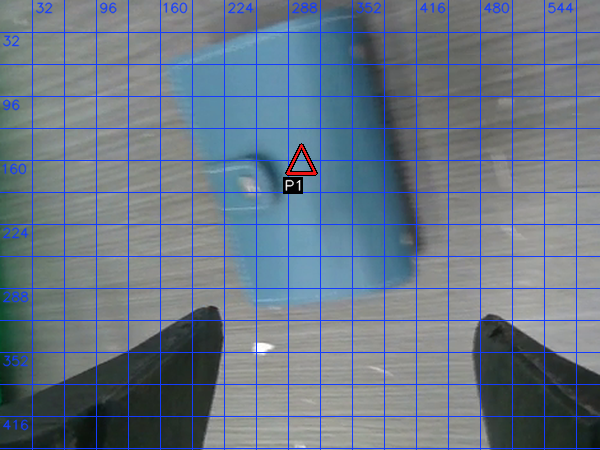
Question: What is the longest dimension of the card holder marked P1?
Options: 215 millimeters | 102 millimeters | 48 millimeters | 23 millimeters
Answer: 102 millimeters

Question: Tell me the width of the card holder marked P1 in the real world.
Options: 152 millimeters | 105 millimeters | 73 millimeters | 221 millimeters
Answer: 73 millimeters

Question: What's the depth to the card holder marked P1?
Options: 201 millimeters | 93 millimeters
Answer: 201 millimeters

